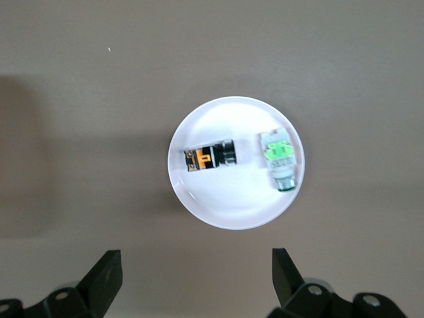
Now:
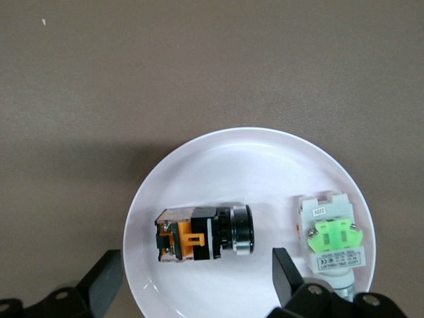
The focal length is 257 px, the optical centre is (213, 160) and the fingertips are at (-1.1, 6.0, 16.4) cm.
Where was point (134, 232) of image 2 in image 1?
[173, 161]
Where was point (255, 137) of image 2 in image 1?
[233, 102]
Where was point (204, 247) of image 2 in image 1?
[210, 162]
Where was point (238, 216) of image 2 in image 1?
[227, 145]
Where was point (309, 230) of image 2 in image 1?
[265, 149]
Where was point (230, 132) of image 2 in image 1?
[219, 100]
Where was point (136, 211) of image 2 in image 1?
[172, 149]
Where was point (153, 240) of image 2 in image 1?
[183, 162]
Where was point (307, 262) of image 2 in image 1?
[267, 167]
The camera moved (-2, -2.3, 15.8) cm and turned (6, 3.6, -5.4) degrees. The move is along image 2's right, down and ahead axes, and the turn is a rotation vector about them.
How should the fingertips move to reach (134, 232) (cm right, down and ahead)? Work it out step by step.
In image 1: (173, 161)
Lens distortion: small
Without the rotation = (173, 161) rotated by (-6, -3.6, 5.4) degrees = (155, 184)
Parallax in y = 184 - 232 = -48 px
Pixels from centre = 184 - 160 = 24 px
Depth = (focal length * move down - pixels from centre * move ahead) / parallax = (257 * (-2.3) - 24 * 15.8) / (-48) = (-591.1 - 379.2) / (-48) = -970.3 / (-48) = 20.2 cm
Right of the camera = (x - centre x) * depth / focal length = (134 - 213) * 20.2 / 257 = -6.2 cm
Down from the camera = (y - centre y) * depth / focal length = (232 - 160) * 20.2 / 257 = 5.7 cm
Offset = (right, down, depth) - fingertips = (-6.2, 5.7, 20.2) - (-1.1, 6.0, 16.4) = (-5.1, -0.3, 3.8) cm
Would the fingertips close on that exact spot? no
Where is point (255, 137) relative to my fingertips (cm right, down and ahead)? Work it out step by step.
In image 1: (233, 102)
Lens distortion: small
Without the rotation = (233, 102) rotated by (-6, -3.6, 5.4) degrees = (221, 131)
Parallax in x = 221 - 255 = -34 px
Pixels from centre = 221 - 213 = 8 px
Depth = (focal length * move right - pixels from centre * move ahead) / parallax = (257 * (-2) - 8 * 15.8) / (-34) = (-514 - 126.4) / (-34) = -640.4 / (-34) = 18.8 cm
Right of the camera = (x - centre x) * depth / focal length = (255 - 213) * 18.8 / 257 = 3.1 cm
Down from the camera = (y - centre y) * depth / focal length = (137 - 160) * 18.8 / 257 = -1.7 cm
Offset = (right, down, depth) - fingertips = (3.1, -1.7, 18.8) - (-1.1, 6.0, 16.4) = (4.2, -7.7, 2.4) cm
Would the fingertips close on that exact spot? no
